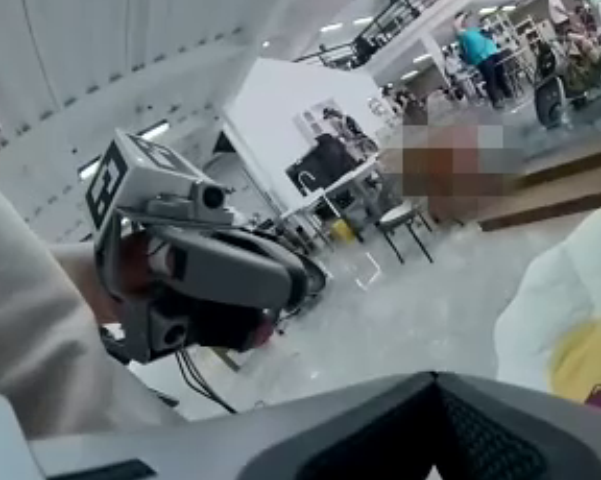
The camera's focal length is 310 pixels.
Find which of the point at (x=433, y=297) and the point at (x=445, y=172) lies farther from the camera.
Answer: point at (x=445, y=172)
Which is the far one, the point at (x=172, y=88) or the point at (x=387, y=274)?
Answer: point at (x=172, y=88)
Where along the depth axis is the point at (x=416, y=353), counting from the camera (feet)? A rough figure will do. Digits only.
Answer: 5
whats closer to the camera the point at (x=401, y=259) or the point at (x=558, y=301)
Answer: point at (x=558, y=301)
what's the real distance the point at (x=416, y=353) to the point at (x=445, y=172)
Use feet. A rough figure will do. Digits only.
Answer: 5
